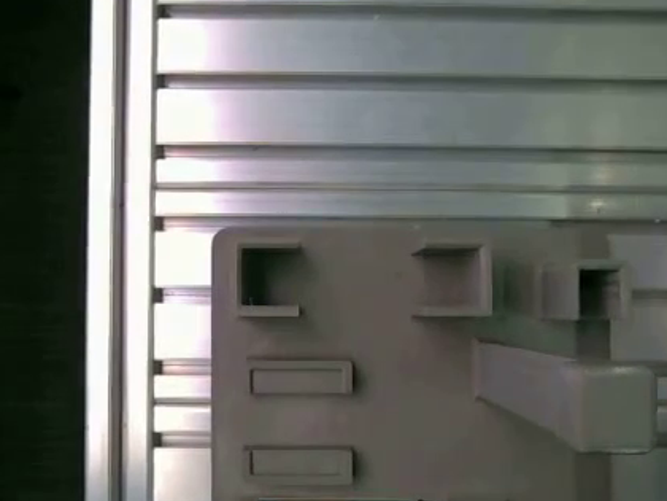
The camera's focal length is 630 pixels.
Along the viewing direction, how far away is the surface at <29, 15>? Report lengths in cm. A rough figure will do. About 122 centimetres
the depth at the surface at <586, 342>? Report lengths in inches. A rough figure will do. About 14 inches
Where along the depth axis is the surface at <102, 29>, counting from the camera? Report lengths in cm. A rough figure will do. About 35 centimetres
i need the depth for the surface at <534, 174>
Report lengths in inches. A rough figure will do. About 14 inches
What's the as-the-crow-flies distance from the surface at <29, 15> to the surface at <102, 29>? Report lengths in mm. About 1045 millimetres
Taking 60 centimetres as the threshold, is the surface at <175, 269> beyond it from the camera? No
